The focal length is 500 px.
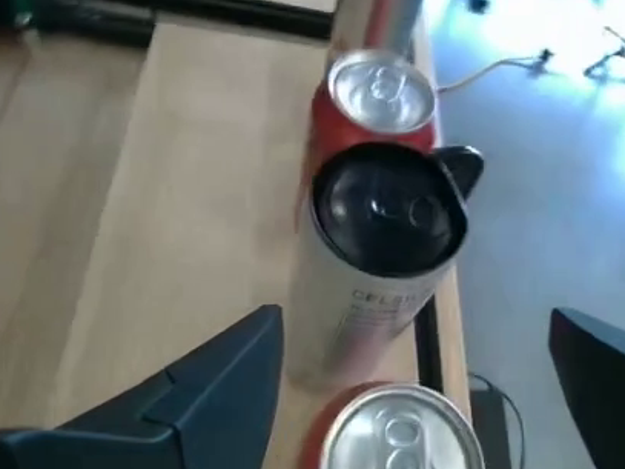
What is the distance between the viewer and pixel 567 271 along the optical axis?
1.407 m

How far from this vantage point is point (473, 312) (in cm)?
130.2

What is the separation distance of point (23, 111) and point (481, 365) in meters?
1.130

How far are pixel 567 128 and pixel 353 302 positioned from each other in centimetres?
185.9

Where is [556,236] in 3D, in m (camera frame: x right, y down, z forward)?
(0.765, 0.005, 1.469)

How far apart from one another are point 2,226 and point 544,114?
1800 millimetres

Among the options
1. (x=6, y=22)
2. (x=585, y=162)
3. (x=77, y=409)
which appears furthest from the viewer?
(x=585, y=162)

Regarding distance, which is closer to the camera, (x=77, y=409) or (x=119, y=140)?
(x=77, y=409)

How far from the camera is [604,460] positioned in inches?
3.06

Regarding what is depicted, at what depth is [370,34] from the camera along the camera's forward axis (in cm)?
30.2

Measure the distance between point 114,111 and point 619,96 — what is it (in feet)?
6.805

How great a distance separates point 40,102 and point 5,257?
136mm

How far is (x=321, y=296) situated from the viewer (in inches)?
6.98

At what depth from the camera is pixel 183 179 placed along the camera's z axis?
346 millimetres

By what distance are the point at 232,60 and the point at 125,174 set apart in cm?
13.2

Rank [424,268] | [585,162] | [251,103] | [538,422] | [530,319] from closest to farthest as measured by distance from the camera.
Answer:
[424,268] < [251,103] < [538,422] < [530,319] < [585,162]

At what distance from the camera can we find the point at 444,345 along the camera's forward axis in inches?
12.87

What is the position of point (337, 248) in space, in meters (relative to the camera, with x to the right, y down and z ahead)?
(0.008, 0.004, 0.154)

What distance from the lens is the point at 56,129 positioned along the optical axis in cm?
40.8

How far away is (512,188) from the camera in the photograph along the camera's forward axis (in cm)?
154.3

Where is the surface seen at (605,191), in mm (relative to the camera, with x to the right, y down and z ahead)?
(1012, -150, 1595)

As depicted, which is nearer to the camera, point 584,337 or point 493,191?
point 584,337
